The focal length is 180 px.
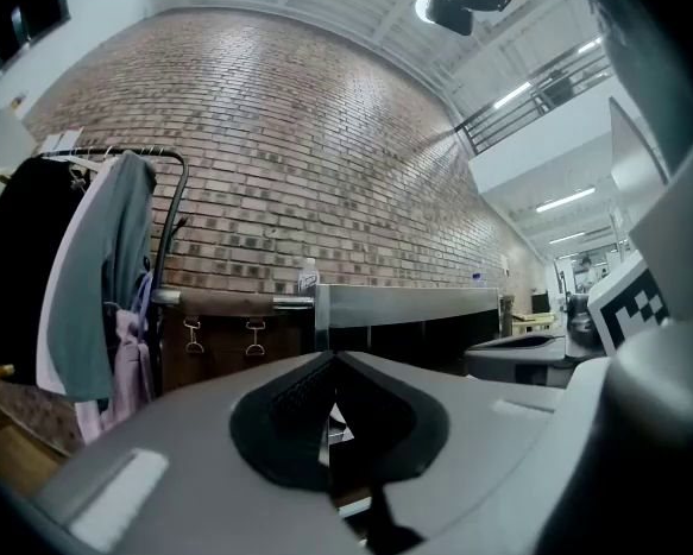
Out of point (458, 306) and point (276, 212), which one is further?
point (276, 212)

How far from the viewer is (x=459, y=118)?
2.611 metres

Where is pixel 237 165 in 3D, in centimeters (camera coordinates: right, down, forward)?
(-51.1, -52.4, 66.9)

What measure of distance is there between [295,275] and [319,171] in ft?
1.939

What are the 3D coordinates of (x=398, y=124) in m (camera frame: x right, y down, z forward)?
(0.552, -1.536, 1.431)

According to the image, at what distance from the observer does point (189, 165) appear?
0.557 m

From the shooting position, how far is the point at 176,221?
0.530 m

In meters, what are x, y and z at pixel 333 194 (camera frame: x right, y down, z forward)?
(-0.068, -0.449, 0.906)

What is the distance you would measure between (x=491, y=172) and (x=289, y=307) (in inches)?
124.71

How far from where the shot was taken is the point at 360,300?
33.8 centimetres

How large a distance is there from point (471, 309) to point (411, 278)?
612 mm

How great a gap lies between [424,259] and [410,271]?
19.2cm

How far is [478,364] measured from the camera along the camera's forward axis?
0.472 feet

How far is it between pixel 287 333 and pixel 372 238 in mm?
798

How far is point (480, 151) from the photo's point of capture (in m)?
2.314

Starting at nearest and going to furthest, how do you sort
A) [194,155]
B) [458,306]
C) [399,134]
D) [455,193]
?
[458,306]
[194,155]
[399,134]
[455,193]

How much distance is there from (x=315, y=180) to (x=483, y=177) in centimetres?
271.0

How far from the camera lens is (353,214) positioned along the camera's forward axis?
95.3 cm

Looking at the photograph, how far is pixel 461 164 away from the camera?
2.062 meters

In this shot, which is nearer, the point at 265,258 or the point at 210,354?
the point at 210,354

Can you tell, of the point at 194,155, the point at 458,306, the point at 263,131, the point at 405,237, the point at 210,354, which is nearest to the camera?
the point at 210,354

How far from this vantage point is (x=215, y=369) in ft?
0.809

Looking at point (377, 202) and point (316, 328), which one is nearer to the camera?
point (316, 328)
